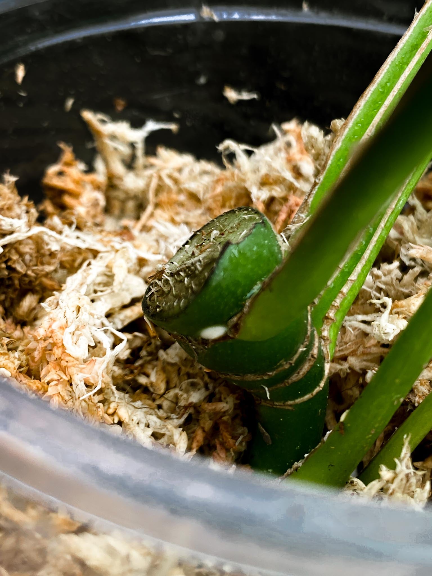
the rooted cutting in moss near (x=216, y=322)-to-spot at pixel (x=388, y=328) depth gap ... 2.6 cm.
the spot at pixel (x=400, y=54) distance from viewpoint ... 15.0 cm.
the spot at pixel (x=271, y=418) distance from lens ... 15.0 cm.
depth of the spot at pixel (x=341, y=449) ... 13.6 cm.
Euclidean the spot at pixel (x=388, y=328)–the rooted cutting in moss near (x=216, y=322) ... 4.2 cm.
